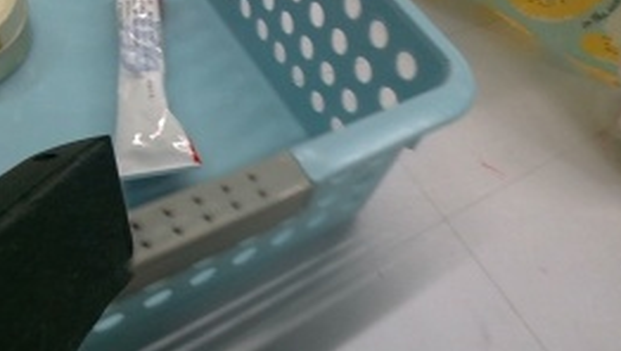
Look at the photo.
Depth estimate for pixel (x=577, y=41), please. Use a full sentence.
The camera is separated from pixel (x=577, y=41) by 10.4 inches.
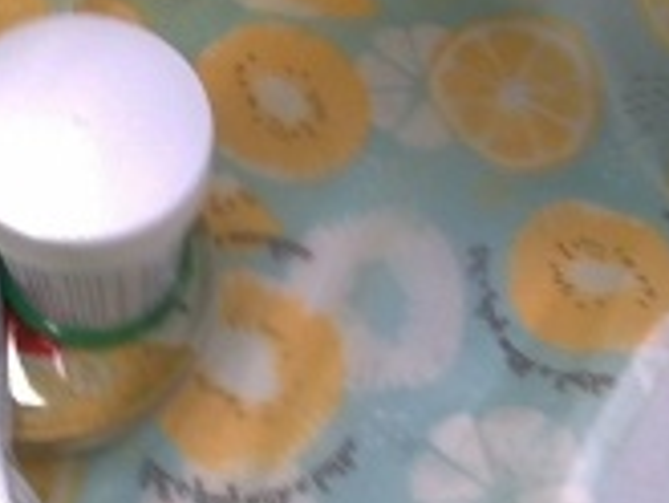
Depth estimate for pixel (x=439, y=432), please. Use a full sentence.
The camera is separated from pixel (x=439, y=432) by 8.0 inches.
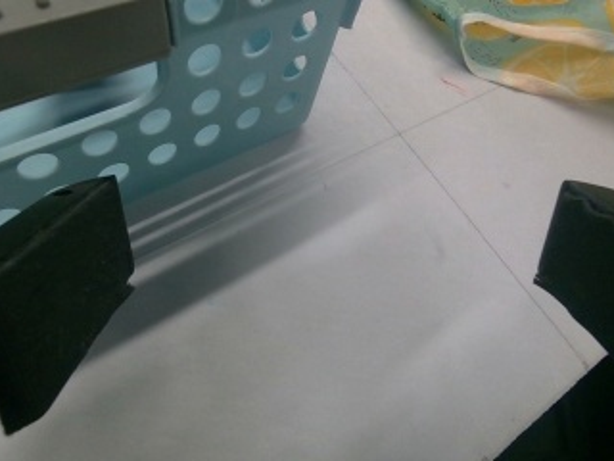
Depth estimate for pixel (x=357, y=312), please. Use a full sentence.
The camera is separated from pixel (x=357, y=312) by 5.3 inches.
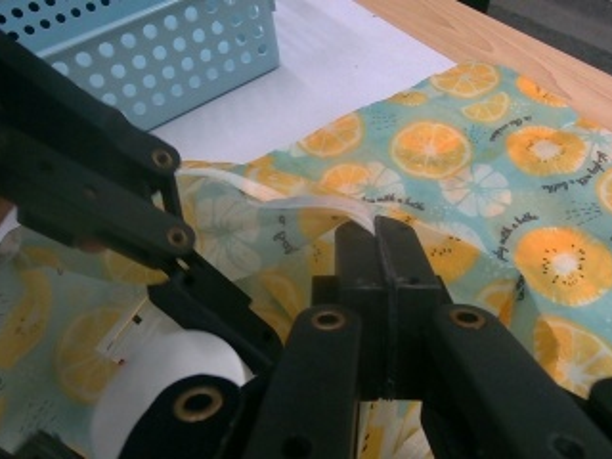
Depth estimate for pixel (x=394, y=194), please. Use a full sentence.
The camera is separated from pixel (x=394, y=194) by 9.9 inches.
